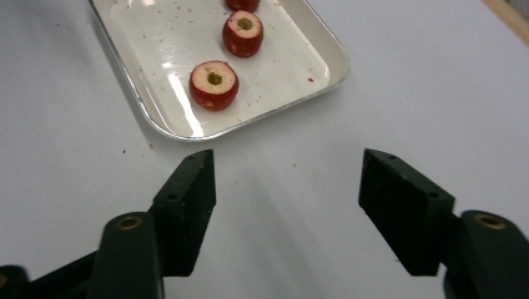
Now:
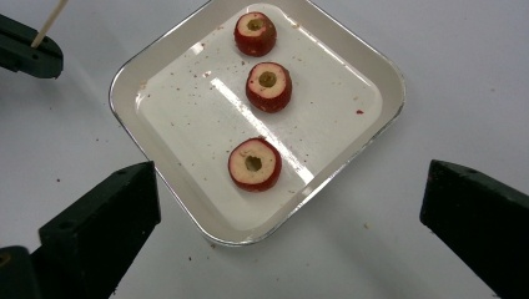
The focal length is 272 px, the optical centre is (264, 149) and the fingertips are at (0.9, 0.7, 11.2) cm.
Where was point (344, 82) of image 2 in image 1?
[304, 56]
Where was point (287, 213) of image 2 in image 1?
[233, 126]
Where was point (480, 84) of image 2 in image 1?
[400, 91]
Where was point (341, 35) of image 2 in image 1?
[310, 19]
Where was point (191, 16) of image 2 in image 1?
out of view
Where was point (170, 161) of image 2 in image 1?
[133, 64]
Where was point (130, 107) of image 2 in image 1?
[106, 8]
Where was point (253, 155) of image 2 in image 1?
[216, 72]
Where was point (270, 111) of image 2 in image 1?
[238, 54]
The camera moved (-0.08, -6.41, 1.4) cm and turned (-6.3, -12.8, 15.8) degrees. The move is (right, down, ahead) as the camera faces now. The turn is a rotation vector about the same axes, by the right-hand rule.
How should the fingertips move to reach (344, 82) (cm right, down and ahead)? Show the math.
Same point in image 1: (304, 56)
Lens distortion: small
Corrected for the turn = (304, 56) rotated by (6.3, 12.8, -15.8) degrees = (337, -1)
Parallax in y = -1 − 82 = -83 px
Pixels from centre = -1 − 149 = -150 px
Depth = (focal length × move down − pixels from centre × move ahead) / parallax = (272 × (-6.41) − (-150) × 1.4) / (-83) = (-1743.52 − (-210)) / (-83) = -1533.52 / (-83) = 18.5 cm
Right of the camera = (x − centre x) × depth / focal length = (344 − 264) × 18.5 / 272 = 5.4 cm
Down from the camera = (y − centre y) × depth / focal length = (82 − 149) × 18.5 / 272 = -4.6 cm
Offset = (right, down, depth) − fingertips = (5.4, -4.6, 18.5) − (0.9, 0.7, 11.2) = (4.5, -5.3, 7.3) cm
Would closing now pinch that exact spot? no
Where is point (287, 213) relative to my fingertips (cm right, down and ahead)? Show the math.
Same point in image 1: (233, 126)
Lens distortion: small
Corrected for the turn = (233, 126) rotated by (6.3, 12.8, -15.8) degrees = (284, 97)
Parallax in y = 97 − 213 = -116 px
Pixels from centre = 97 − 149 = -52 px
Depth = (focal length × move down − pixels from centre × move ahead) / parallax = (272 × (-6.41) − (-52) × 1.4) / (-116) = (-1743.52 − (-72.8)) / (-116) = -1670.72 / (-116) = 14.4 cm
Right of the camera = (x − centre x) × depth / focal length = (287 − 264) × 14.4 / 272 = 1.2 cm
Down from the camera = (y − centre y) × depth / focal length = (213 − 149) × 14.4 / 272 = 3.4 cm
Offset = (right, down, depth) − fingertips = (1.2, 3.4, 14.4) − (0.9, 0.7, 11.2) = (0.3, 2.7, 3.2) cm
Would closing now pinch that exact spot? no
